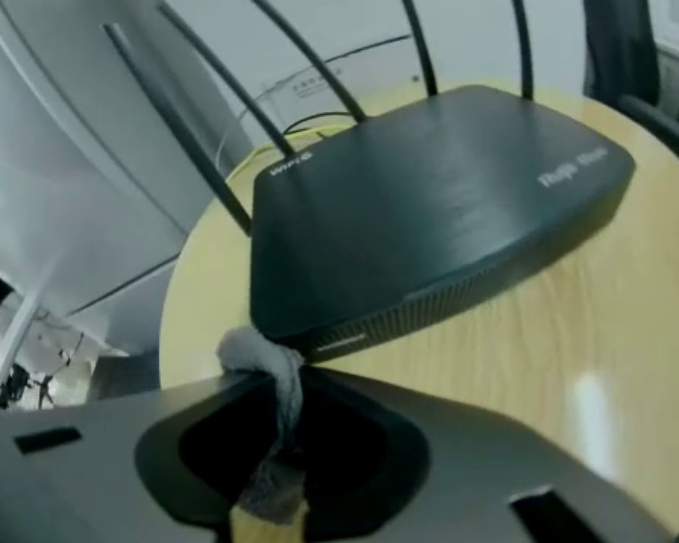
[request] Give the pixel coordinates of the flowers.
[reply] not visible
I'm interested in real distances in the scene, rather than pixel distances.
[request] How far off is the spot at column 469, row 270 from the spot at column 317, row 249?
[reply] approx. 2.8 inches
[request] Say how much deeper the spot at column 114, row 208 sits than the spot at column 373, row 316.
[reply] approx. 4.6 inches
